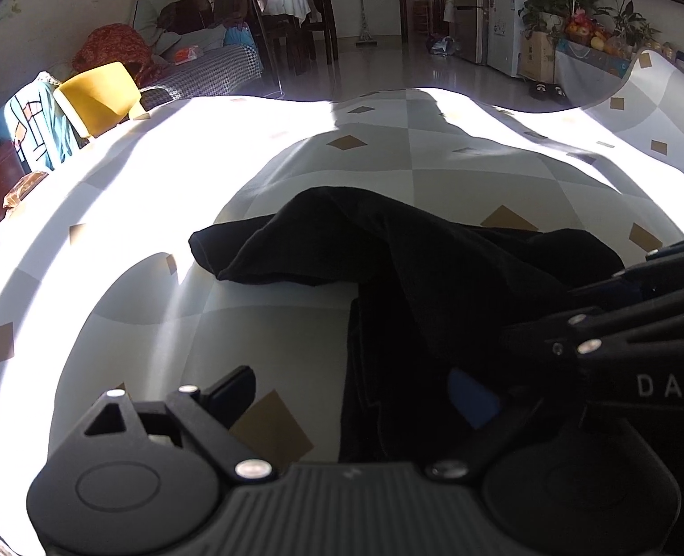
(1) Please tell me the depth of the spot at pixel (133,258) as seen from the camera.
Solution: Close to 0.337 m.
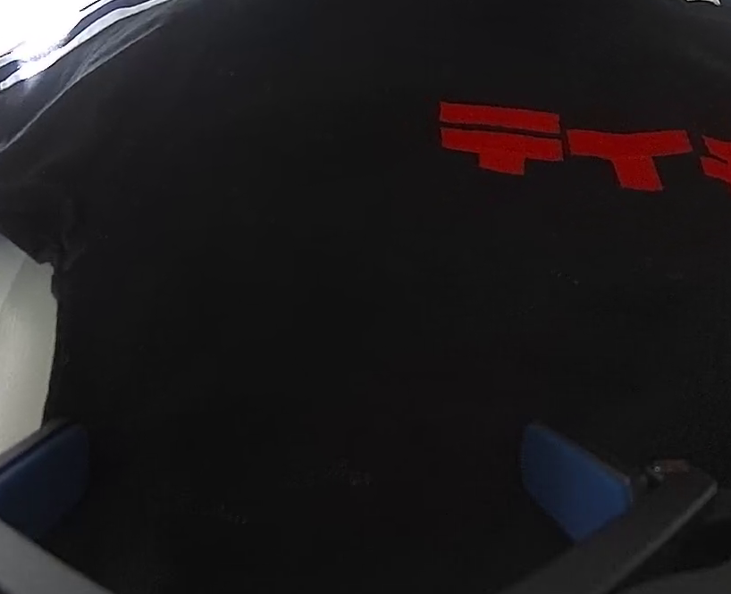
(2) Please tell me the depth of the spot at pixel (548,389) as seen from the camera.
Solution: Close to 0.154 m.
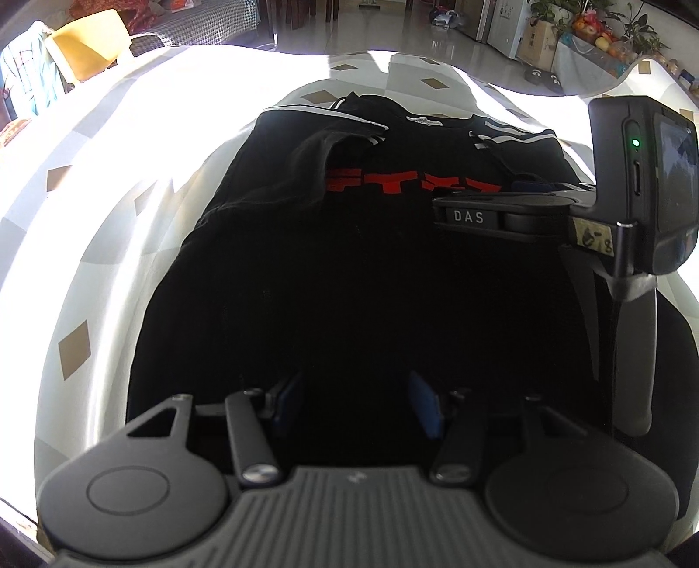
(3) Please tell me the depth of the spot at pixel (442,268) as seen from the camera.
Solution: Close to 0.213 m.
